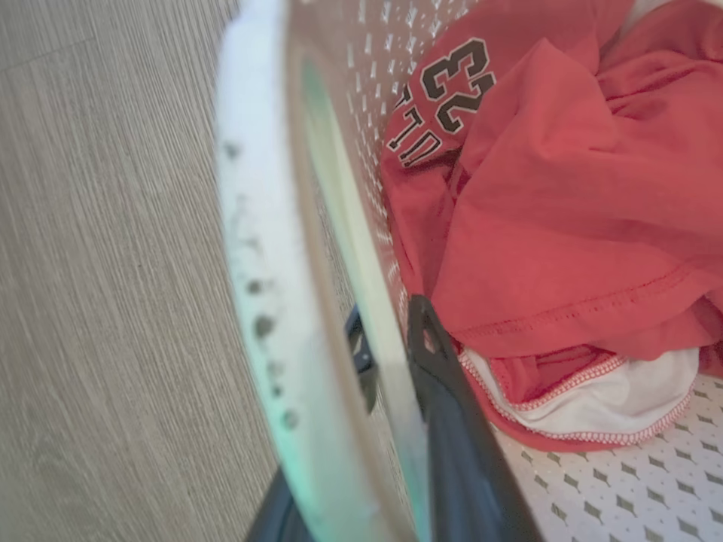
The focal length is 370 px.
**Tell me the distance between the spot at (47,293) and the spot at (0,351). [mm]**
48 millimetres

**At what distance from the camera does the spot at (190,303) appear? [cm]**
22.6 centimetres

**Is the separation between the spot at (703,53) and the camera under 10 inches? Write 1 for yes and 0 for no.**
1

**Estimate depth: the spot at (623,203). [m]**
0.114 metres

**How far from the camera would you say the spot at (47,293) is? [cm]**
23.2 centimetres

